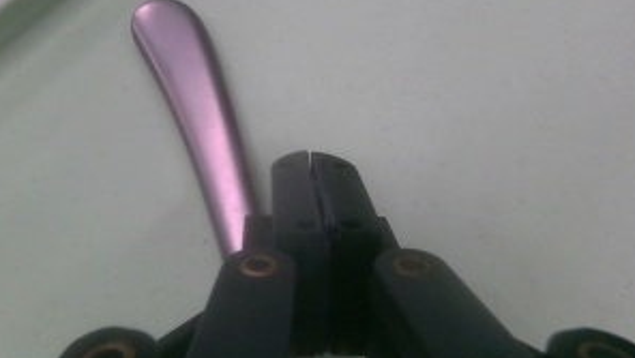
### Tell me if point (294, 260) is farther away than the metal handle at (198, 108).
no

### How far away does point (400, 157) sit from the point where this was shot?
It's roughly 12.4cm from the lens.

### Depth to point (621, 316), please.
It's about 12.1cm away.

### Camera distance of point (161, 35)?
About 12.2cm from the camera.

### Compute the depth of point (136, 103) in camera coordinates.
About 11.8cm from the camera.

